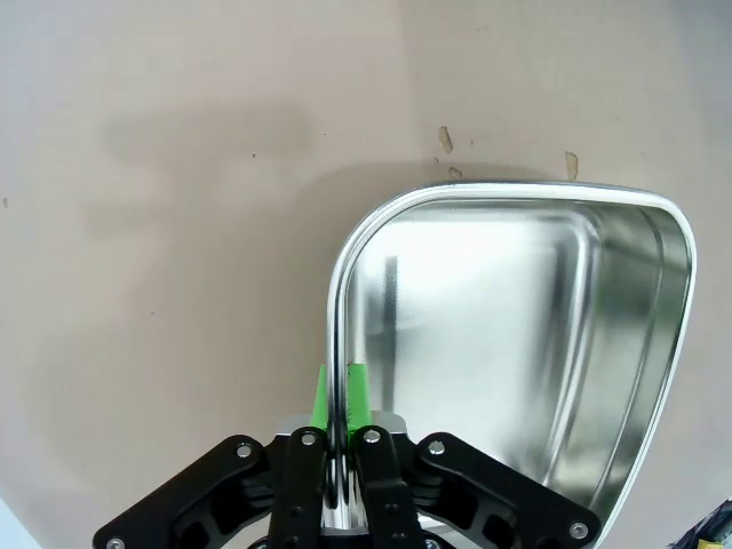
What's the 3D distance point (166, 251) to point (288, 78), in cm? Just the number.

7.9

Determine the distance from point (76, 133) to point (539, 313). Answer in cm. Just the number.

20.8

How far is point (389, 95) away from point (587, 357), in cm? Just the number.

14.7

